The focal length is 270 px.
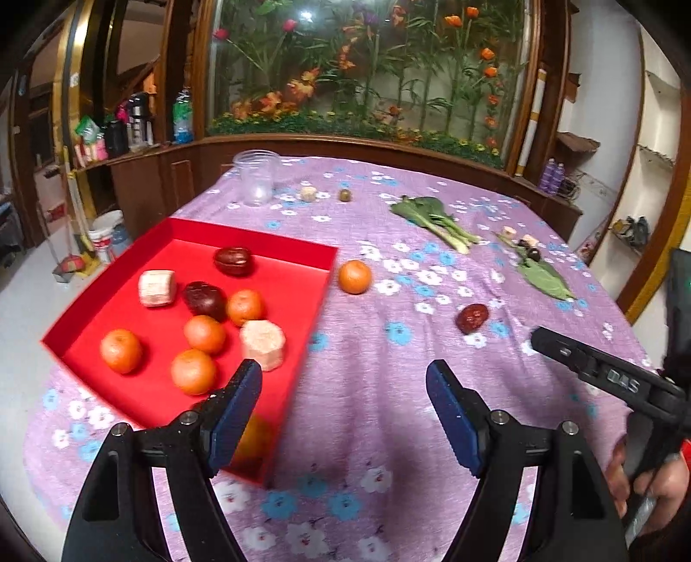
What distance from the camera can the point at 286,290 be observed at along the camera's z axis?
26.4 centimetres

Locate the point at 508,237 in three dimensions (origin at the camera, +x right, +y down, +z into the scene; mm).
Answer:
(327, -108, 452)

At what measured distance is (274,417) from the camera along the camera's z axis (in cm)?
16.4

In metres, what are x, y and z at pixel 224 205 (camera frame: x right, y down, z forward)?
(-0.208, -0.150, 0.411)

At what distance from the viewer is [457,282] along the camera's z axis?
1.024 feet

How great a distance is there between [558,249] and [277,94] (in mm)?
1367

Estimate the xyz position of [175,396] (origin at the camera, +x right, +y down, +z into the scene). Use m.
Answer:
(-0.126, 0.078, 0.157)

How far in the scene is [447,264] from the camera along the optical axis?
33.4 centimetres

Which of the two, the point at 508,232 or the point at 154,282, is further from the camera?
the point at 508,232

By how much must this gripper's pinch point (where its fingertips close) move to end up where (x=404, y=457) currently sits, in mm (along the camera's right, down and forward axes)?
(41, 78, 22)

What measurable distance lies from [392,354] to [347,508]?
0.434ft

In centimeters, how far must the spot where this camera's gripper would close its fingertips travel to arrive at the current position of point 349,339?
9.9

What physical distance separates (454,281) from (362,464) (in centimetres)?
24.8

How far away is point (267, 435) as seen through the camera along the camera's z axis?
13.2cm

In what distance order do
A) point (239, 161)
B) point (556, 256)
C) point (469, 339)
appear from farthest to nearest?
point (556, 256) → point (239, 161) → point (469, 339)

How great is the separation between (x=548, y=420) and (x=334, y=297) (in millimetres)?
251

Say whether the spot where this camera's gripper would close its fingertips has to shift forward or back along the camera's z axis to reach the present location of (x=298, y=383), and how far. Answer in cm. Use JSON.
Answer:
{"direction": "forward", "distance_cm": 6.0}

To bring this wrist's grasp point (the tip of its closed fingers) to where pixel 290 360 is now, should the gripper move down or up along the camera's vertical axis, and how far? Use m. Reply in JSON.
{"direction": "down", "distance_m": 0.020}

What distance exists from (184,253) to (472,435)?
33.4cm

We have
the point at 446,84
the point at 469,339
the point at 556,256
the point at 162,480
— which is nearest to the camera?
the point at 162,480

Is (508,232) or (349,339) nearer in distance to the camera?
(349,339)

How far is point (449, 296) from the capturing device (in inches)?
11.42

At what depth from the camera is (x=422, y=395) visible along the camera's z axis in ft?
0.631

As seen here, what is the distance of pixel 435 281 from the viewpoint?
0.309m

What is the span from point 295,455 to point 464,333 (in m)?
0.195

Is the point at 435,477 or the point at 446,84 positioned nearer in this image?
the point at 435,477

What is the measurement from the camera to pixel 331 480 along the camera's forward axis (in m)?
0.137
